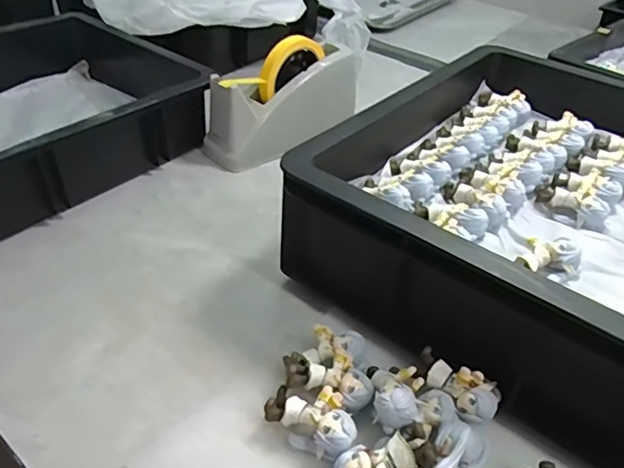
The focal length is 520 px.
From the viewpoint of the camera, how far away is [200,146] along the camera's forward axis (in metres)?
0.652

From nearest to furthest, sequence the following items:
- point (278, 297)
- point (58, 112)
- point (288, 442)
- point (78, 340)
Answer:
1. point (288, 442)
2. point (78, 340)
3. point (278, 297)
4. point (58, 112)

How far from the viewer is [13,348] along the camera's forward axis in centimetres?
41.1

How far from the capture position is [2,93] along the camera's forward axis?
69.0cm

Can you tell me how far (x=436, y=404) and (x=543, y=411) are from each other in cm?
7.6

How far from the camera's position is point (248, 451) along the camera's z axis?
0.353m

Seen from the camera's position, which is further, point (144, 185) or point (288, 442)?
point (144, 185)

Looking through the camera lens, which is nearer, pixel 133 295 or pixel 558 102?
pixel 133 295

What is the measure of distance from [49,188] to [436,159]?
0.384 metres

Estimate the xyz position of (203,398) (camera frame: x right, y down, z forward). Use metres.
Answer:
(-0.081, 0.122, 0.383)

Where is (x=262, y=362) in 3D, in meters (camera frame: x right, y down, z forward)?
(-0.040, 0.103, 0.414)

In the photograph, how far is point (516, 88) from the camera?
0.642m

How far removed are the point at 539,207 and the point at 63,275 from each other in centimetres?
45.8

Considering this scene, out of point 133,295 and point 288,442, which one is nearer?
point 288,442

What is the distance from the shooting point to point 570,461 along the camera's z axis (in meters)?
0.356

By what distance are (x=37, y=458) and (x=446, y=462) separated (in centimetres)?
26.9

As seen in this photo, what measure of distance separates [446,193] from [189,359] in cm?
28.0

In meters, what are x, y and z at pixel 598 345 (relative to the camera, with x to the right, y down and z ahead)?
(0.189, 0.073, 0.342)

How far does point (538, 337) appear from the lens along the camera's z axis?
1.175 ft

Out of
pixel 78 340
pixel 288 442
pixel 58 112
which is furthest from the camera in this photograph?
pixel 58 112

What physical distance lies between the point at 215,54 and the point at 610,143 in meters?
0.556

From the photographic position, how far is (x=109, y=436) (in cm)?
35.8

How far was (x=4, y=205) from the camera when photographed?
48.2cm
